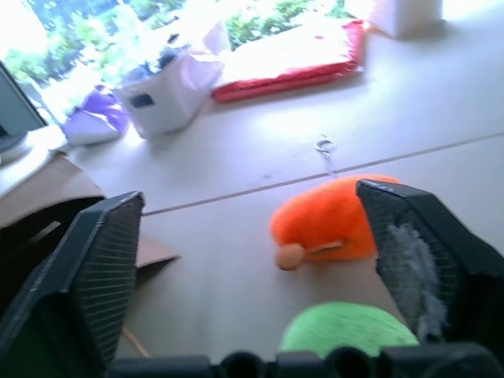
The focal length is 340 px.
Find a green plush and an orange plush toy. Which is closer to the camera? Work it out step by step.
Green plush: pixel (327, 327), depth ≈ 16.3 cm
Orange plush toy: pixel (322, 225), depth ≈ 22.3 cm
Compare the depths: 16.3 < 22.3
Answer: green plush
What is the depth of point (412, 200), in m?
0.075
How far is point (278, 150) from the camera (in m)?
0.364
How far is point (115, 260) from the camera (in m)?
0.078
